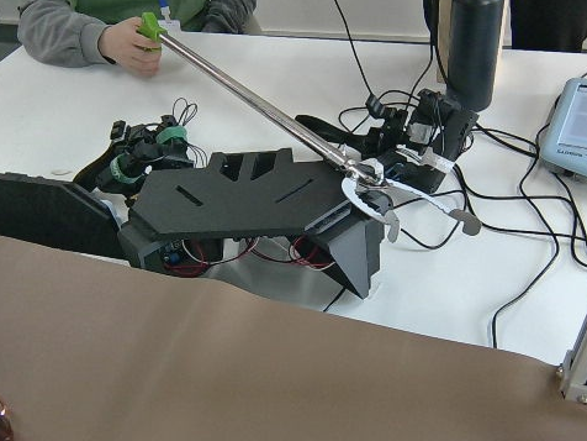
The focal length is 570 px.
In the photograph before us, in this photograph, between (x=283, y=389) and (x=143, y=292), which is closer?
(x=283, y=389)

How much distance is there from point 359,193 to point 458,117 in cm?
22.0

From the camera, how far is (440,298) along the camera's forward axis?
658mm

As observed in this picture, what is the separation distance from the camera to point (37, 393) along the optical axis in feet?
1.667

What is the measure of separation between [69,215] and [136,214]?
0.339 ft

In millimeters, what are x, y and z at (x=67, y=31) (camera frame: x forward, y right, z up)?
(1165, -460, 384)

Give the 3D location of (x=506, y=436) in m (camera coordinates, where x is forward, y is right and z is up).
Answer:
(0.426, 0.160, -0.162)

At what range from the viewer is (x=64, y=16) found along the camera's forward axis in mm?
1178

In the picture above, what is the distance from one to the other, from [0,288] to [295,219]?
0.324 metres

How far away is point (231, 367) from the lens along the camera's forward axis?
1.645 ft

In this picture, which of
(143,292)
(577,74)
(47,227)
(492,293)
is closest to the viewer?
(143,292)

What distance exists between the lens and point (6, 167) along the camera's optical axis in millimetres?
962

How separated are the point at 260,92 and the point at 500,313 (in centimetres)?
59.0

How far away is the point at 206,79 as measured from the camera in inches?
42.58

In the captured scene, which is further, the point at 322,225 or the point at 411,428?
the point at 322,225

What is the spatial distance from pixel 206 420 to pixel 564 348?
0.374 m

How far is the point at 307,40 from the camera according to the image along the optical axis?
1140 mm

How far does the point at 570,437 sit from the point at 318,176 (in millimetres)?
353

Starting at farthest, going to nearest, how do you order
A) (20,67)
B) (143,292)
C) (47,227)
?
(20,67), (47,227), (143,292)

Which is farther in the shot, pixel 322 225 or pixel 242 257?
pixel 242 257

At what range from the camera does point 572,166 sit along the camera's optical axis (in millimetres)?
736

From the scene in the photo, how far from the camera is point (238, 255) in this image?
0.717 metres

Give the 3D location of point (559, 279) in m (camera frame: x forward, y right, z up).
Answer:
(0.654, 0.305, -0.068)
